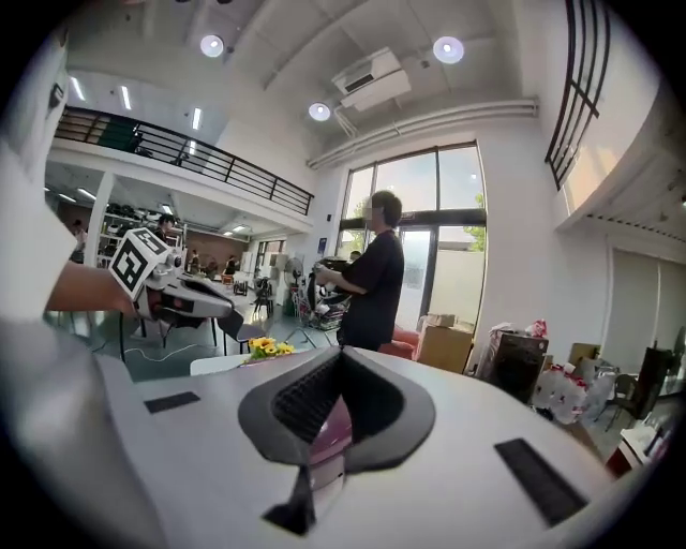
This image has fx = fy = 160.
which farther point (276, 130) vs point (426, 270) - point (276, 130)
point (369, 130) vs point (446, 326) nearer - point (446, 326)
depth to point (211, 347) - 1.64 m
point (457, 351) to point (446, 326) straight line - 0.32 m
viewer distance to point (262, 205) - 3.74 m
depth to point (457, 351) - 1.46 m
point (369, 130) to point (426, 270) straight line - 4.02 m
